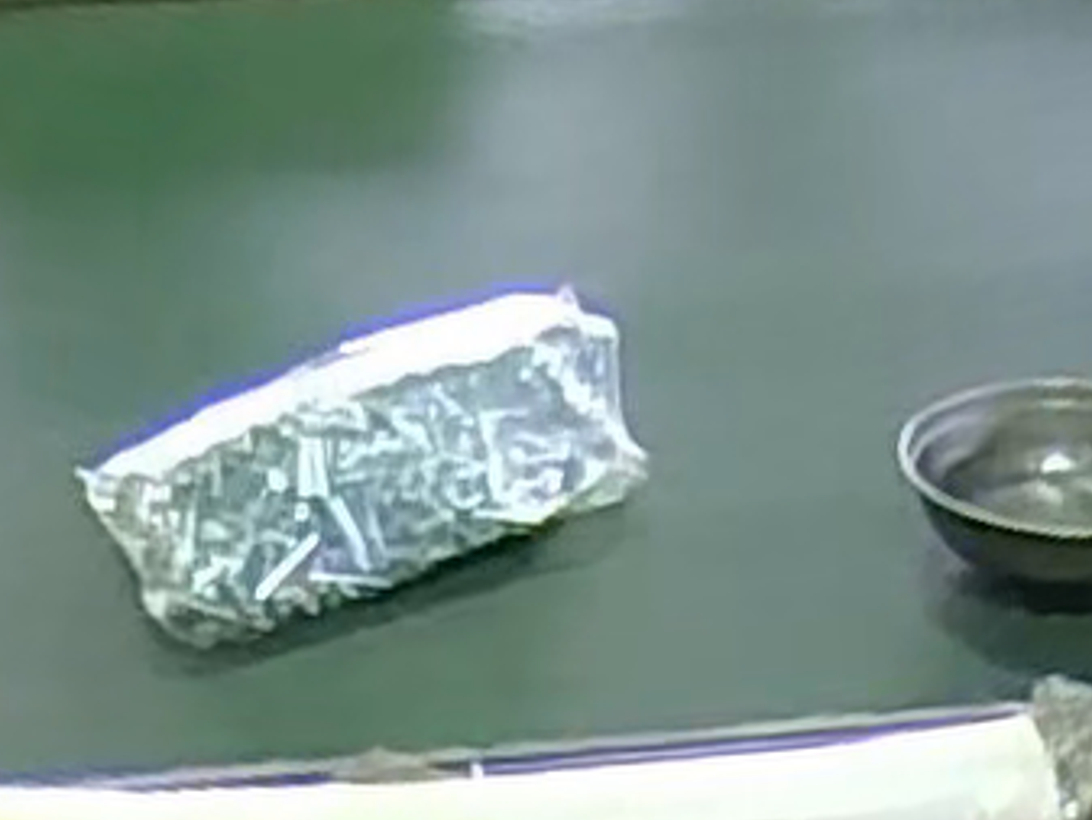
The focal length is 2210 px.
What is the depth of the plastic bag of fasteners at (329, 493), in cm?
113.2
